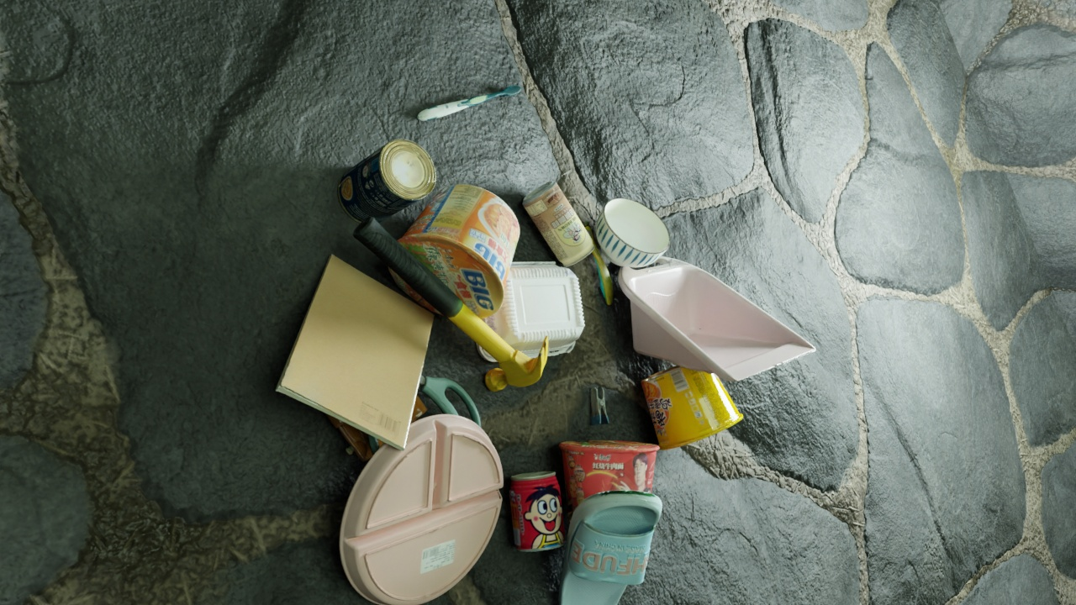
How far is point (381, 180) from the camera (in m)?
0.885
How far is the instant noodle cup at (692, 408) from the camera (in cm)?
118.4
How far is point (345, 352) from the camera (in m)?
0.861
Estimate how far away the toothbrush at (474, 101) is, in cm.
108.8
